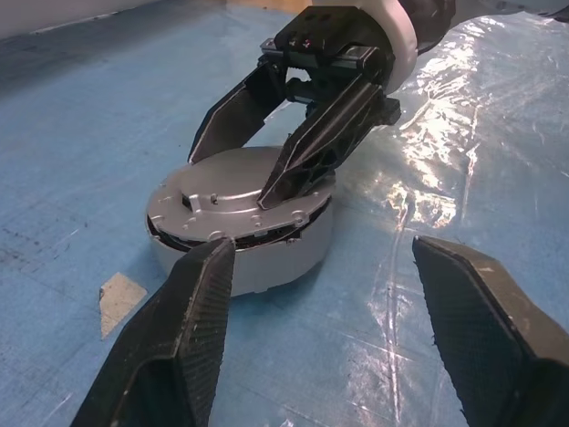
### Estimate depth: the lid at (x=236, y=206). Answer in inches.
The camera sees the lid at (x=236, y=206) at a depth of 6.1 in.

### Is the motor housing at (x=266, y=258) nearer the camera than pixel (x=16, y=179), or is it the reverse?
For the motor housing at (x=266, y=258) versus pixel (x=16, y=179), closer to the camera is the motor housing at (x=266, y=258).

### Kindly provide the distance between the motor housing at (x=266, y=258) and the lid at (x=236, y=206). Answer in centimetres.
In the real scene, the motor housing at (x=266, y=258) and the lid at (x=236, y=206) are separated by 2.6 cm, point to point.

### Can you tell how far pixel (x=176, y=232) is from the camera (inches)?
Pixel (x=176, y=232) sits 5.9 in from the camera.

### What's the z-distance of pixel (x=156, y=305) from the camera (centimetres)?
In camera coordinates, pixel (x=156, y=305) has a depth of 7.1 cm.

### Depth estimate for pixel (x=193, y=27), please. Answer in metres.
Seen from the camera, pixel (x=193, y=27) lies at a depth of 0.561 m.

